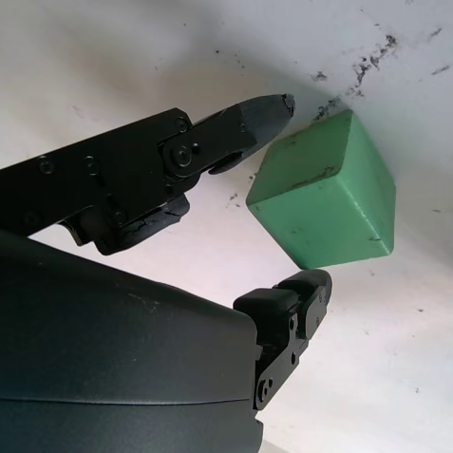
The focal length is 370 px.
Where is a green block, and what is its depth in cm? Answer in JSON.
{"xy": [326, 191], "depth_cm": 14.6}
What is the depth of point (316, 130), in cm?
17.7
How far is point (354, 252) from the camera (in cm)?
16.4
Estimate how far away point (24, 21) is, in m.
0.199
